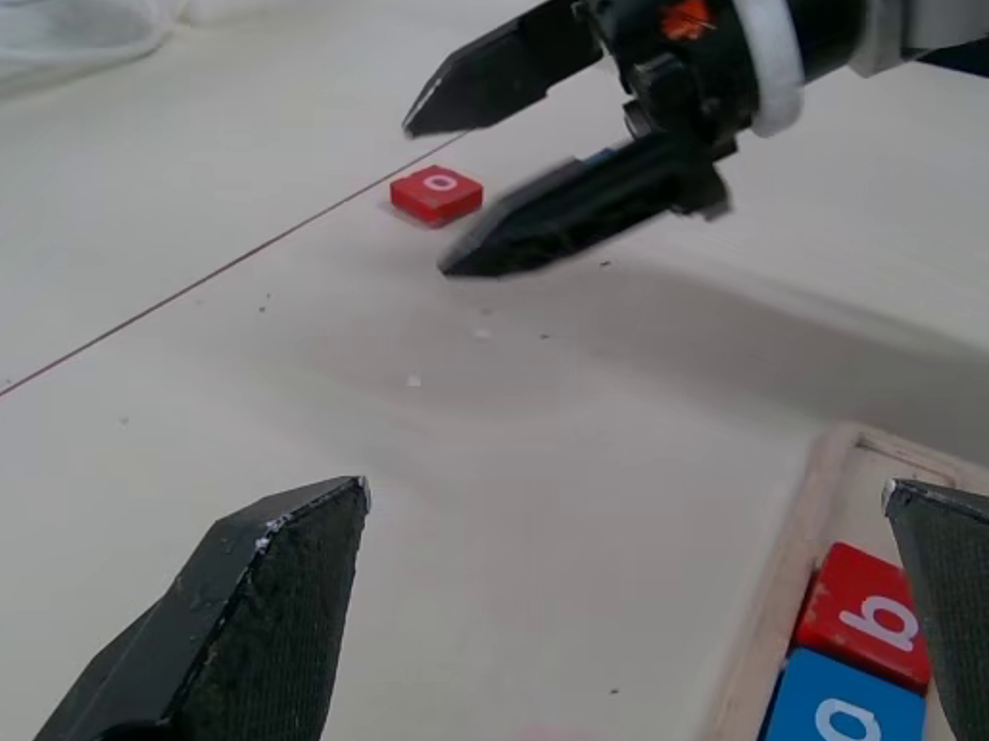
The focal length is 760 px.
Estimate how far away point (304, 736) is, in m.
0.08
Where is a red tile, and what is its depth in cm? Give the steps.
Location: (438, 191)
Edge pixels: (388, 196), (482, 196)
Size in pixels = 482 − 388 = 94 px
True size ≈ 4.0 cm
Depth = focal length × true size / size in pixels = 760 × 4.0 / 94 = 32.3 cm
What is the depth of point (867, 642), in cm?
18.0
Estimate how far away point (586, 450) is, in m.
0.23
